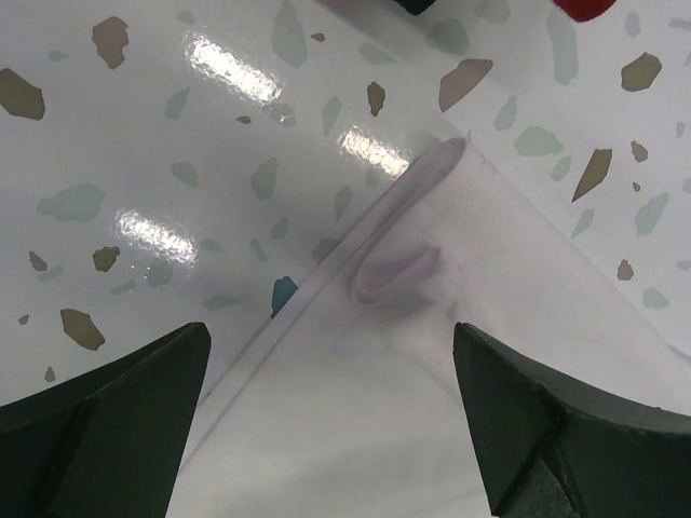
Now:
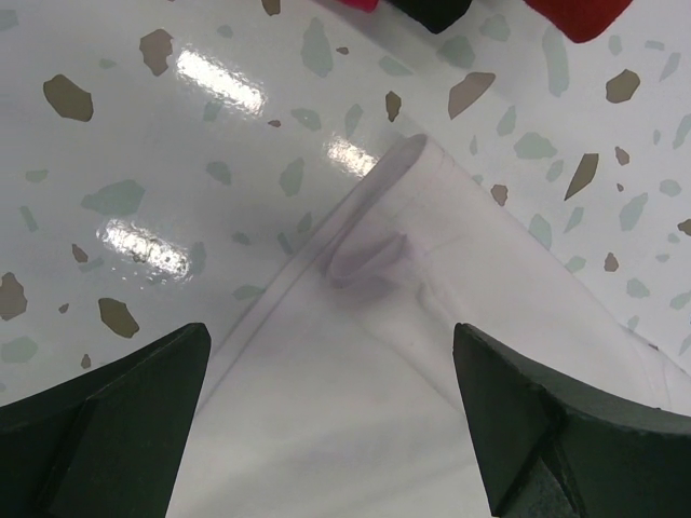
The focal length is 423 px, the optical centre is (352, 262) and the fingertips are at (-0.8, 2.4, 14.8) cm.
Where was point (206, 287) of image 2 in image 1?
[176, 296]
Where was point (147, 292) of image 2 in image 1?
[112, 303]
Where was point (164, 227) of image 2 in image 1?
[127, 233]
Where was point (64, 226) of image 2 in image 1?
[19, 232]
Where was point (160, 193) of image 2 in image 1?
[121, 198]
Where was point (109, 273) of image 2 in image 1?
[71, 282]
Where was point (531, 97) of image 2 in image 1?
[534, 86]
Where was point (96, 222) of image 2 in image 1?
[54, 229]
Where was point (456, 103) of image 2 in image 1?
[448, 94]
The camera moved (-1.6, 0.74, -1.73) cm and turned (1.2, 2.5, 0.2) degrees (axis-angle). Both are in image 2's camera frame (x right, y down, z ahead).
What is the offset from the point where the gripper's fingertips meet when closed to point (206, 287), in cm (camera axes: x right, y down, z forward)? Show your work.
In image 1: (176, 296)
Lens distortion: small
Corrected for the turn = (176, 296) rotated by (-1.2, -2.5, -0.2) degrees = (154, 306)
Disparity in x = 154 - 206 = -52 px
Pixels from centre = 154 - 352 = -198 px
Depth = (focal length * move right - pixels from centre * move ahead) / disparity = (423 * (-1.6) - (-198) * (-1.73)) / (-52) = (-676.8 - 342.54) / (-52) = -1019.34 / (-52) = 19.6 cm
Right of the camera = (x - centre x) * depth / focal length = (206 - 352) * 19.6 / 423 = -6.8 cm
Down from the camera = (y - centre y) * depth / focal length = (287 - 262) * 19.6 / 423 = 1.2 cm
From the fingertips = (right, down, depth) - fingertips = (-6.8, 1.2, 19.6) - (-0.8, 2.4, 14.8) = (-6.0, -1.2, 4.8) cm
Would closing now pinch that exact spot? no
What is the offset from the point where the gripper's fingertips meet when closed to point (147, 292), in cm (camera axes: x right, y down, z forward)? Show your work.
In image 1: (112, 303)
Lens distortion: small
Corrected for the turn = (112, 303) rotated by (-1.2, -2.5, -0.2) degrees = (87, 314)
Disparity in x = 87 - 147 = -60 px
Pixels from centre = 87 - 352 = -265 px
Depth = (focal length * move right - pixels from centre * move ahead) / disparity = (423 * (-1.6) - (-265) * (-1.73)) / (-60) = (-676.8 - 458.45) / (-60) = -1135.25 / (-60) = 18.9 cm
Right of the camera = (x - centre x) * depth / focal length = (147 - 352) * 18.9 / 423 = -9.2 cm
Down from the camera = (y - centre y) * depth / focal length = (292 - 262) * 18.9 / 423 = 1.3 cm
From the fingertips = (right, down, depth) - fingertips = (-9.2, 1.3, 18.9) - (-0.8, 2.4, 14.8) = (-8.4, -1.1, 4.1) cm
Would closing now pinch that exact spot? no
